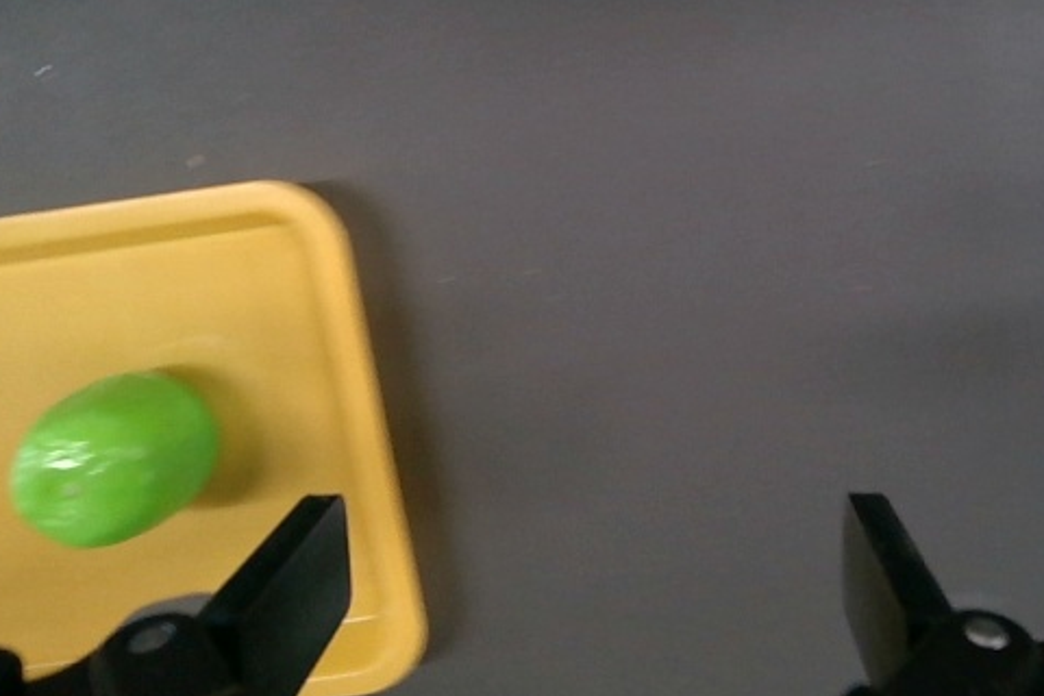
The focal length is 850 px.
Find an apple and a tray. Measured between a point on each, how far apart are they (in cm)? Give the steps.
Apple: at (116, 457), depth ≈ 35.1 cm
Tray: at (346, 353), depth ≈ 39.6 cm
Difference in the image plane ≈ 9.1 cm
Depth difference = 39.6 − 35.1 = 4.5 cm
Distance = √(difference in the image plane² + depth difference²) = √(9.1² + 4.5²) = 10.2 cm
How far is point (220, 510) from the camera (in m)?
0.430
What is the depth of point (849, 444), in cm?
43.8
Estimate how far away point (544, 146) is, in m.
0.410
